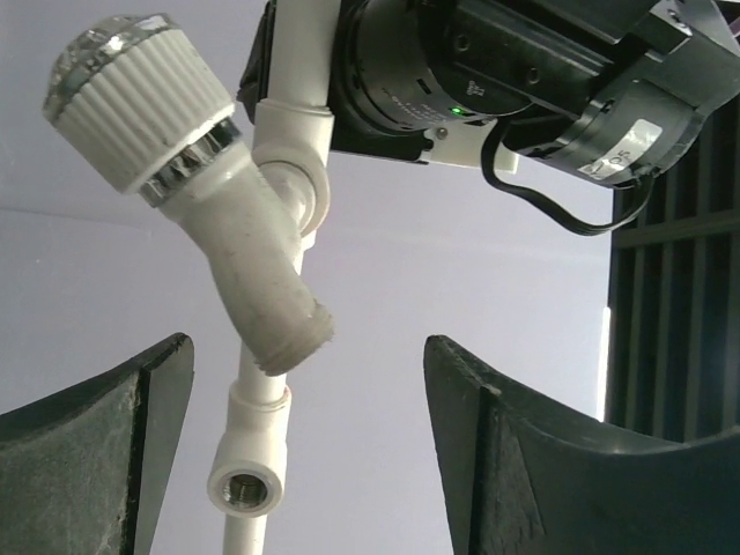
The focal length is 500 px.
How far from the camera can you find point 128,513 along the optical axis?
3.76 inches

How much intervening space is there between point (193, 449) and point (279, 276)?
0.666 m

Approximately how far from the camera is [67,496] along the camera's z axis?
2.86 inches

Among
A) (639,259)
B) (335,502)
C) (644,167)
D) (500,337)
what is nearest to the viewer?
(644,167)

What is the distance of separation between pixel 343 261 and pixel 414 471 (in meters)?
0.333

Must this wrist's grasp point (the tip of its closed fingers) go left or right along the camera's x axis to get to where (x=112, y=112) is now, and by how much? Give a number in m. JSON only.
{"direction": "left", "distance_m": 0.035}

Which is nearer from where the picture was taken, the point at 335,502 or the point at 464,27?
the point at 464,27

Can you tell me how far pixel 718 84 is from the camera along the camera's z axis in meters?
0.178

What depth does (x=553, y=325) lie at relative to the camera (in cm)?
82.9

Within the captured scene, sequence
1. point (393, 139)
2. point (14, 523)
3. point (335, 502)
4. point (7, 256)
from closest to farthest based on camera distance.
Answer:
point (14, 523)
point (393, 139)
point (7, 256)
point (335, 502)

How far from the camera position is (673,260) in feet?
6.800

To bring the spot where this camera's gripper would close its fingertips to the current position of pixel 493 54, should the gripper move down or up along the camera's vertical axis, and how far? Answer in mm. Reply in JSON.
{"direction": "up", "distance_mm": 86}

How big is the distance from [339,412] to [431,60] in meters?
0.641

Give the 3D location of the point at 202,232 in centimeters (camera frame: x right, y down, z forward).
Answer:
(-3.9, -1.0, 11.3)

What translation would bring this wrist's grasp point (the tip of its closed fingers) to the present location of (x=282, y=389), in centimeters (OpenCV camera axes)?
(-2.8, 4.1, 11.8)

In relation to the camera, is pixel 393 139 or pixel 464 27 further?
pixel 393 139

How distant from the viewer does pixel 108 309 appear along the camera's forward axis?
2.162 ft

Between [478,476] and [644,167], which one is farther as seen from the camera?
[644,167]

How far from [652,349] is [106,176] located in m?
2.455

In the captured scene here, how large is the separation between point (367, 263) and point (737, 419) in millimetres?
1663

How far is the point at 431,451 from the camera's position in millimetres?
766

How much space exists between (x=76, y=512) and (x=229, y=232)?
0.062 m

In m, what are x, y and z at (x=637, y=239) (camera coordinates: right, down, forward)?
(1.164, -0.163, 2.272)

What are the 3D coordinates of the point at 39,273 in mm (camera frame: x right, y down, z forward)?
(-442, -5, 636)

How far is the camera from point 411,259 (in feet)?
2.529

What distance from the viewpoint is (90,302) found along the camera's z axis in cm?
65.3

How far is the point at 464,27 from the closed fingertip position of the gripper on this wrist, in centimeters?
10.3
